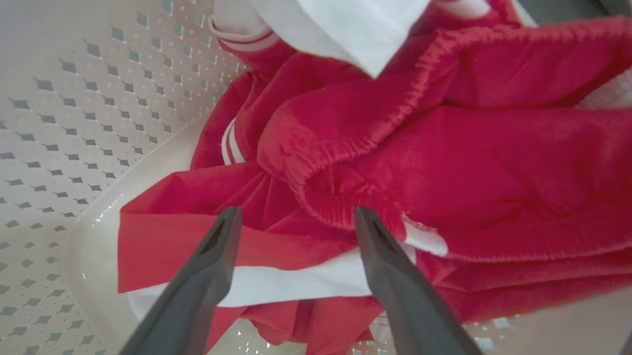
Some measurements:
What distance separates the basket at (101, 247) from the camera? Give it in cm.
About 22.6 centimetres from the camera.
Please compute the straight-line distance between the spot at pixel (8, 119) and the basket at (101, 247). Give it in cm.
Best guess: 14.5 centimetres.
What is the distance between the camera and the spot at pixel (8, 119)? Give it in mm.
Roughly 116 millimetres from the viewpoint.
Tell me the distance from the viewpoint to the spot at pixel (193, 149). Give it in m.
Roughly 0.239 metres.
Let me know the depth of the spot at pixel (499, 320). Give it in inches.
Looks like 5.6 inches.
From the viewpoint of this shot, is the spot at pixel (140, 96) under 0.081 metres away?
Nope
